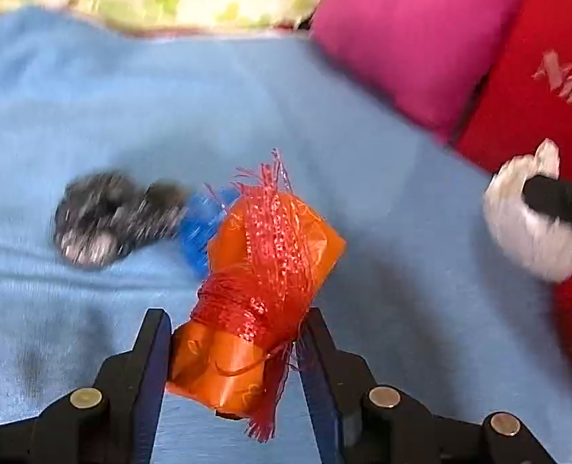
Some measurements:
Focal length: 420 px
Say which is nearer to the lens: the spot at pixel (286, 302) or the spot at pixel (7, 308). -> The spot at pixel (286, 302).
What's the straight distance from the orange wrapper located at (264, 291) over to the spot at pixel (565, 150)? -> 47cm.
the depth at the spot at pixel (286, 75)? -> 60cm.
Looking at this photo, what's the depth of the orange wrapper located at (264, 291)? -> 11cm.
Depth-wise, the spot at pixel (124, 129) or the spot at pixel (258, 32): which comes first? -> The spot at pixel (124, 129).
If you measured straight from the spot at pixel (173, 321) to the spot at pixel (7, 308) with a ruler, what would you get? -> 13cm.
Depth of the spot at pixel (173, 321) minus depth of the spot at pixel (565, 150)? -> -12cm.
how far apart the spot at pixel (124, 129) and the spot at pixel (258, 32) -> 44cm.
